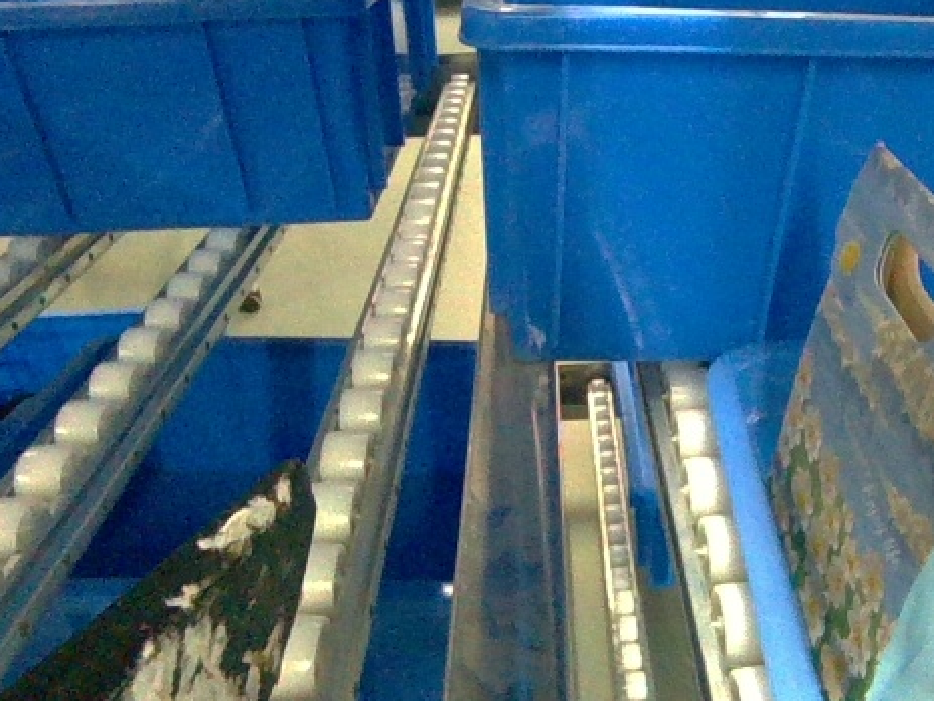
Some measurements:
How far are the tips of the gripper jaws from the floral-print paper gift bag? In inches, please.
I'd put it at 5.9 in.
